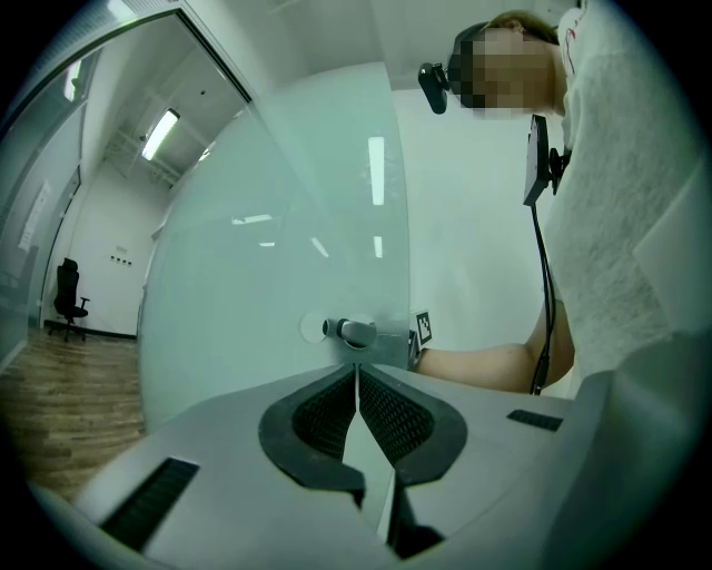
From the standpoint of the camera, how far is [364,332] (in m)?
0.219

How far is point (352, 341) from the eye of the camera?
21.0 centimetres
